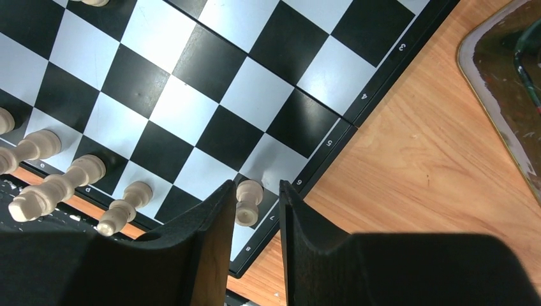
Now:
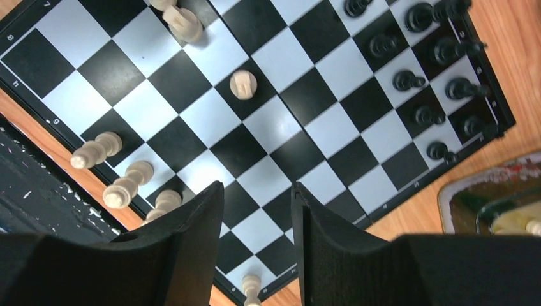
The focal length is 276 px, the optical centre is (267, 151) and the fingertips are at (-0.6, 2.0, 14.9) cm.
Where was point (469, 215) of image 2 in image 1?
[506, 63]
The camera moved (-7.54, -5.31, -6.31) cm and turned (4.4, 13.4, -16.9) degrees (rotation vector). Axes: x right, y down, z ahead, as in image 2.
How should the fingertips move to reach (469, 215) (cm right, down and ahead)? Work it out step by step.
In image 1: (506, 63)
Lens distortion: small
Without the rotation = (506, 63) rotated by (-4.4, -13.4, 16.9) degrees = (419, 149)
Parallax in y = 149 - 215 = -66 px
Pixels from centre = 149 - 151 = -2 px
Depth = (focal length × move down - pixels from centre × move ahead) / parallax = (276 × (-5.31) - (-2) × (-6.31)) / (-66) = (-1465.56 - 12.62) / (-66) = -1478.18 / (-66) = 22.4 cm
Right of the camera ≈ 16.6 cm
Down from the camera ≈ 5.3 cm
From the fingertips = (right, down, depth) - fingertips = (16.6, 5.3, 22.4) - (-0.6, 2.0, 14.9) = (17.2, 3.3, 7.5) cm
Would the fingertips close on that exact spot? no
